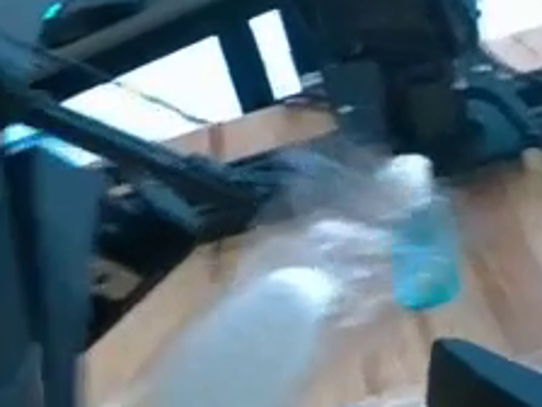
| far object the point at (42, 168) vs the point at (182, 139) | the point at (182, 139) |
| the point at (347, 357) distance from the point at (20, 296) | 0.339 m |
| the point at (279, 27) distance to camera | 0.912 m |
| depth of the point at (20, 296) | 0.125 m |
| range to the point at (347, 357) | 0.446 m |
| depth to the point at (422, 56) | 0.531 m |
